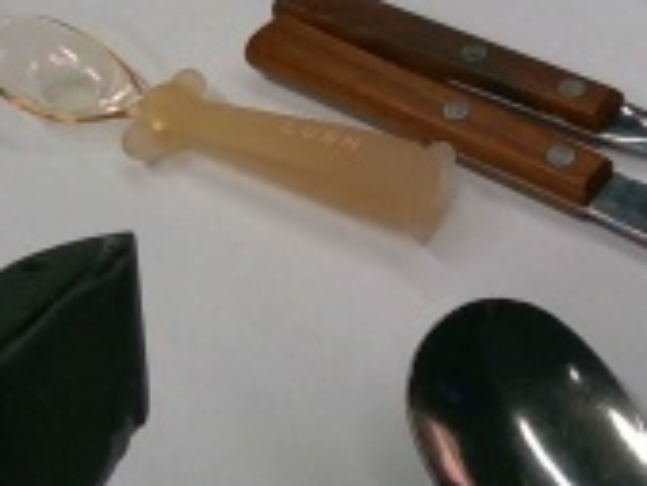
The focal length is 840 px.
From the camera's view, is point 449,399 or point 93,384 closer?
point 93,384

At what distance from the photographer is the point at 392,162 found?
174mm

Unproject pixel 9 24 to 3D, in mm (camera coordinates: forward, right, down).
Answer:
(241, -85, -60)

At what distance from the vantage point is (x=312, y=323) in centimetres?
16.8

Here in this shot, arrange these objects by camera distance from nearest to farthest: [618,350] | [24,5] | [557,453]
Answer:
1. [557,453]
2. [618,350]
3. [24,5]

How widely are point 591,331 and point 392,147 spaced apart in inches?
2.22

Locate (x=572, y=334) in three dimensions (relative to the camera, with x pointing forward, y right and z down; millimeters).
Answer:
(138, 43, 16)

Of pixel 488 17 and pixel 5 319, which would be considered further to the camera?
pixel 488 17

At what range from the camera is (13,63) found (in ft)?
0.747

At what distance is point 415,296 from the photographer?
0.166 metres

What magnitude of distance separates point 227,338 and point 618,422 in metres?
0.077

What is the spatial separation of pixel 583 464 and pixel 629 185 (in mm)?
67

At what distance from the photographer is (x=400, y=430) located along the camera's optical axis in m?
0.149

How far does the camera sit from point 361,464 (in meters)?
0.147

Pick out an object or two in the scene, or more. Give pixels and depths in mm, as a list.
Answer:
- small translucent spoon [258, 143]: 189 mm
- metal spoon [534, 438]: 128 mm
- matching knife [468, 132]: 179 mm
- wooden-handled fork [564, 93]: 179 mm

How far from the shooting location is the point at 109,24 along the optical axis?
0.247 m

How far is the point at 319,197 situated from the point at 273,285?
2.3 centimetres

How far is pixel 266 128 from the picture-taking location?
0.190 meters
